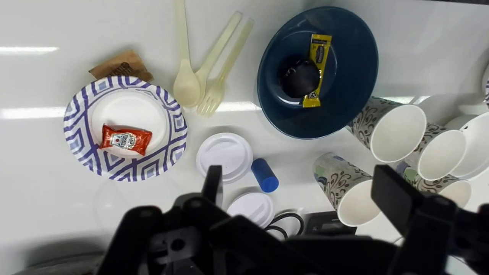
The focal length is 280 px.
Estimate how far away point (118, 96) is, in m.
0.38
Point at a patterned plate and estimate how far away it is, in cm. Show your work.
Position in the image: (174, 114)
Edges: (125, 76), (125, 181)
Size in pixels = 181 - 76 = 105 px
Actual size ~ 14.6 cm
Depth = focal length * actual size / size in pixels = 280 * 14.6 / 105 = 38.9 cm
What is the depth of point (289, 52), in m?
0.41
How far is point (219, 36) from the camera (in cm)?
38.9
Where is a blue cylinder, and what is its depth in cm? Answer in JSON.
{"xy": [263, 174], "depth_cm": 43.6}
